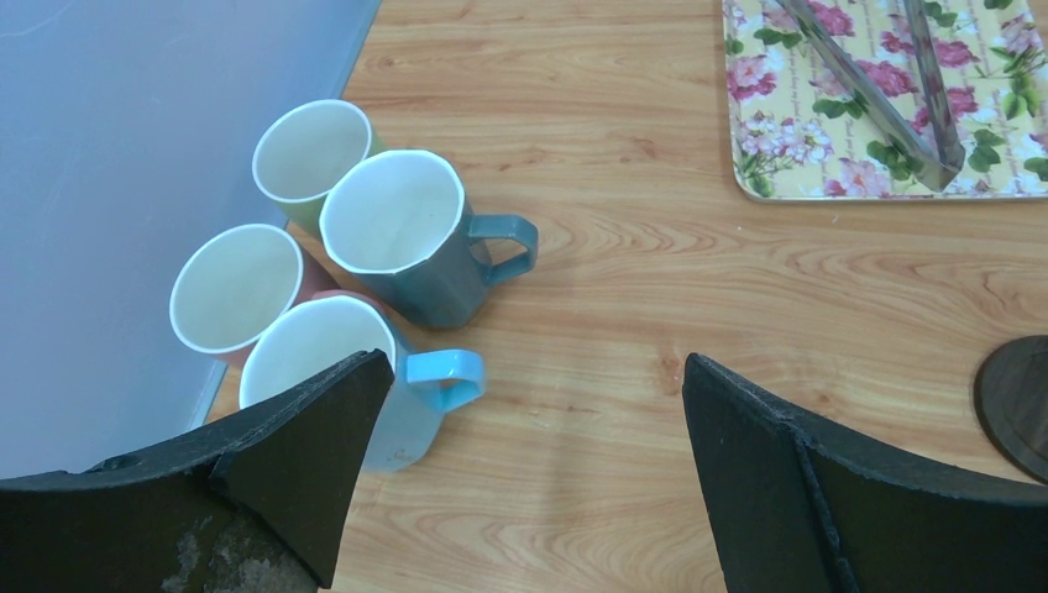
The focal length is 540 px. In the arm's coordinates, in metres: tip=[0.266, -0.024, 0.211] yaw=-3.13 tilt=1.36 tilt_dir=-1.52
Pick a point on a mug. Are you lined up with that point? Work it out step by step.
Mug: pixel (405, 234)
Where the gripper would land, going straight down: (587, 475)
Offset right in the picture ≈ -0.108 m
Offset up in the picture ≈ 0.145 m
Picture right, in the arm's axes = (cos(yaw), sin(yaw)) = (cos(-3.13), sin(-3.13)) = (-1.000, -0.012)
Picture up, in the arm's axes = (-sin(yaw), cos(yaw)) = (0.012, -1.000)
Move = offset right × picture right + offset up × picture up = -0.108 × (-1.000, -0.012) + 0.145 × (0.012, -1.000) = (0.110, -0.144) m
New position = tip + move = (0.266, -0.024) + (0.110, -0.144) = (0.376, -0.168) m
Length of the move = √(0.110² + (-0.144)²) = 0.181 m
Lined up (within 0.02 m)? 0.181 ≥ 0.02, so no
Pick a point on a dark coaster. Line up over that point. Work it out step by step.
Dark coaster: pixel (1014, 371)
Where the gripper would land, going straight down: (587, 475)
Offset right in the picture ≈ 0.249 m
Offset up in the picture ≈ 0.051 m
Picture right, in the arm's axes = (cos(yaw), sin(yaw)) = (cos(-3.13), sin(-3.13)) = (-1.000, -0.012)
Picture up, in the arm's axes = (-sin(yaw), cos(yaw)) = (0.012, -1.000)
Move = offset right × picture right + offset up × picture up = 0.249 × (-1.000, -0.012) + 0.051 × (0.012, -1.000) = (-0.248, -0.054) m
New position = tip + move = (0.266, -0.024) + (-0.248, -0.054) = (0.018, -0.078) m
Length of the move = √((-0.248)² + (-0.054)²) = 0.254 m
Lined up before moving (within 0.02 m)? 0.254 ≥ 0.02, so no
